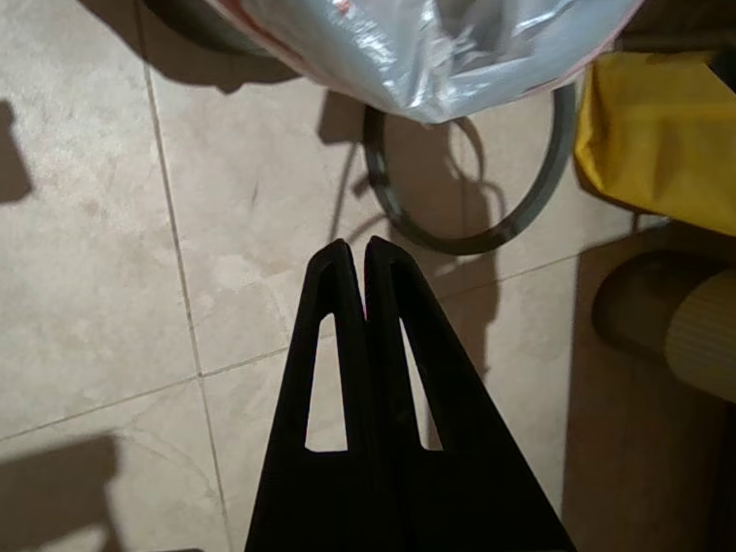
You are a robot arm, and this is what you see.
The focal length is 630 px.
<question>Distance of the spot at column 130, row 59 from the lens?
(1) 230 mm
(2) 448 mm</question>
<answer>2</answer>
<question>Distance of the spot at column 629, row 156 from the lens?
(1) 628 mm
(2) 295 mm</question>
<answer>1</answer>
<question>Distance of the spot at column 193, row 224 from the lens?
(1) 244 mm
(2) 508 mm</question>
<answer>2</answer>
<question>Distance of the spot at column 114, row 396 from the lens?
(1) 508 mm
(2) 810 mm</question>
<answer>1</answer>
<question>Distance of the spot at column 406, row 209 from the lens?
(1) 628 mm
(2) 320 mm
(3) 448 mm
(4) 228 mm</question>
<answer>1</answer>
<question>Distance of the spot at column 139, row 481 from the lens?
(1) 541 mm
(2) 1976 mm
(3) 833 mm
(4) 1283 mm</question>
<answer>1</answer>
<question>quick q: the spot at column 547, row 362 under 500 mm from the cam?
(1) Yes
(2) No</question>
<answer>2</answer>
